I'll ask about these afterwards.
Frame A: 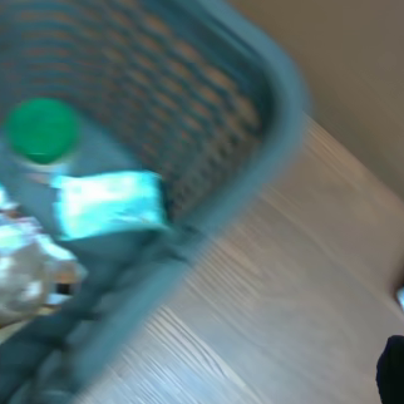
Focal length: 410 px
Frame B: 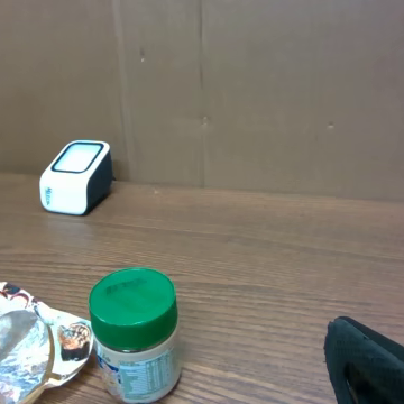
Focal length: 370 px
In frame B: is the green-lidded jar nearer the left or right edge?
left

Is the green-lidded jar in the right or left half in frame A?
left

